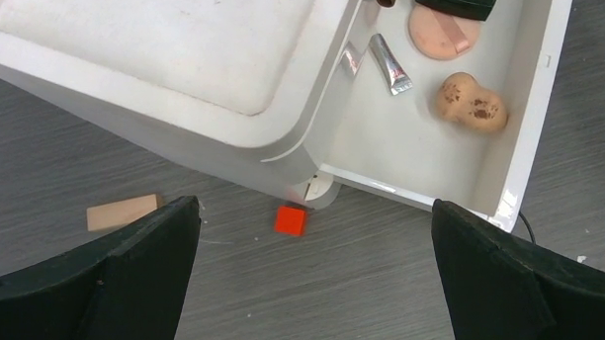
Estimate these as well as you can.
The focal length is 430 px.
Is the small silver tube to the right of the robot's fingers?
yep
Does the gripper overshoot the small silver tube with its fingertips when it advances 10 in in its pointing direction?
yep
